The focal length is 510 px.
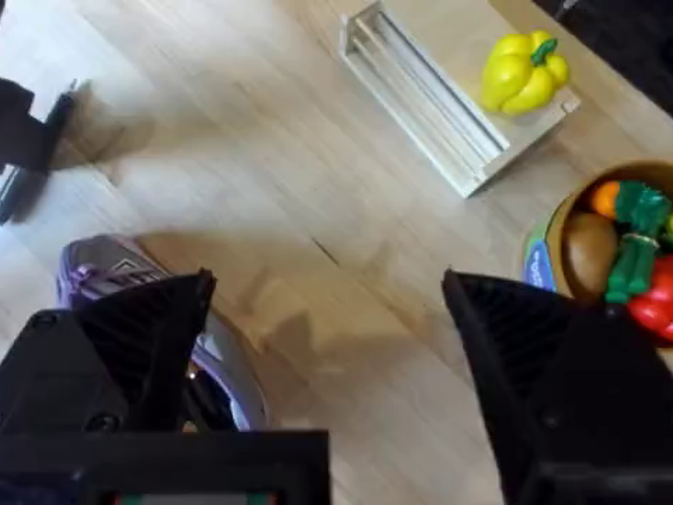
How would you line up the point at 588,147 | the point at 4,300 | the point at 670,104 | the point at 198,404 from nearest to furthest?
1. the point at 198,404
2. the point at 4,300
3. the point at 588,147
4. the point at 670,104

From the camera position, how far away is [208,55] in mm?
485

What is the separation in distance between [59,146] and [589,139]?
19.38 inches

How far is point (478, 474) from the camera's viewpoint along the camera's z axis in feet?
1.421

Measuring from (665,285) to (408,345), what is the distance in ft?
0.640

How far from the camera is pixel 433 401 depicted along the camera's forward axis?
441mm

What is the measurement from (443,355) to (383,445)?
0.091m

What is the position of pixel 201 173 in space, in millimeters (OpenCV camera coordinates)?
(-124, -73, 466)

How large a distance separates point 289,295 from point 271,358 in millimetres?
56

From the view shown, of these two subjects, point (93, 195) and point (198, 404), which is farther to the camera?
point (93, 195)

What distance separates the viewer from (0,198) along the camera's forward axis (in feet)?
1.468

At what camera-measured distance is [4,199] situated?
44.6 centimetres

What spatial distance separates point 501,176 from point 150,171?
0.322m

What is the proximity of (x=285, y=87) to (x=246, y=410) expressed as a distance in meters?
0.297

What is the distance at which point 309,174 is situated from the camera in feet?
1.539

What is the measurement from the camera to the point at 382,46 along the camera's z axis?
464 mm

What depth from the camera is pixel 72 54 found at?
481 mm

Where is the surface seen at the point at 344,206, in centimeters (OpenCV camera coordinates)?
(0.7, -4.1, 46.5)

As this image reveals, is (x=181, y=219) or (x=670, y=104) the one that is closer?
(x=181, y=219)

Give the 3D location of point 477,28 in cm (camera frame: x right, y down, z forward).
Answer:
(12.0, -19.1, 43.8)

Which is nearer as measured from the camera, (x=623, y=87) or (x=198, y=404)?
(x=198, y=404)

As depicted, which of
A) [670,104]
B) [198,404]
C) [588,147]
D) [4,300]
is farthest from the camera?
[670,104]

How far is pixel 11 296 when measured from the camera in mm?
444
